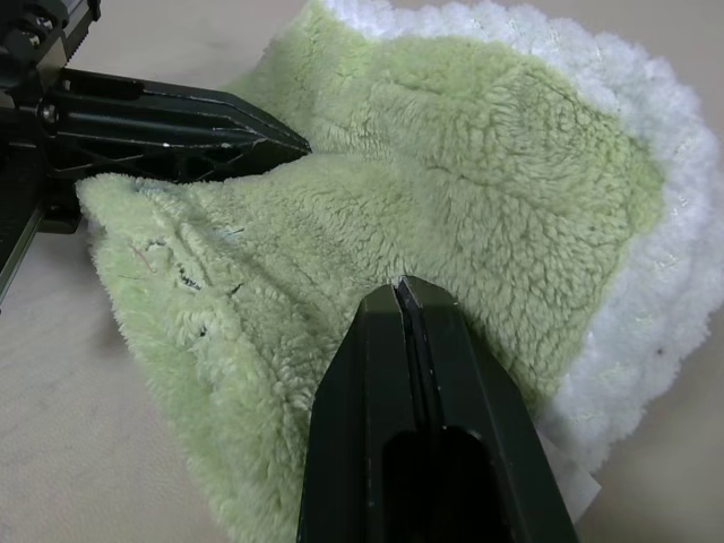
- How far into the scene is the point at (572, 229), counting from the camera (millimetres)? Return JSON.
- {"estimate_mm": 77}
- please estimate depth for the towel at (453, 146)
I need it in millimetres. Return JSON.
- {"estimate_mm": 92}
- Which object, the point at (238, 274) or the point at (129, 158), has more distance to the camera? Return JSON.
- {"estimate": "point at (129, 158)"}
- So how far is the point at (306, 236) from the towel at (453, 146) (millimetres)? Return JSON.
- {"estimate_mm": 40}
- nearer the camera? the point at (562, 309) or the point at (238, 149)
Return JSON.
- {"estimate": "point at (562, 309)"}
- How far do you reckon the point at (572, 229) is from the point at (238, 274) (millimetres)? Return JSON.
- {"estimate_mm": 64}
